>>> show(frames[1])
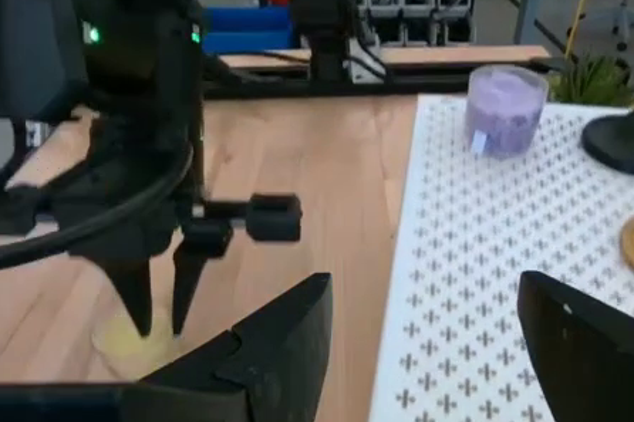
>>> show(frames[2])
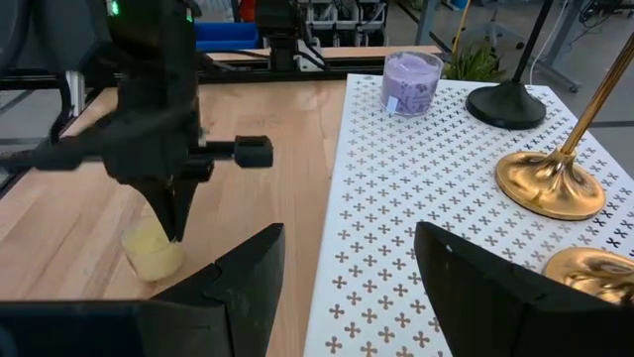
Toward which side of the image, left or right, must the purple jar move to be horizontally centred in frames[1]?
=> left
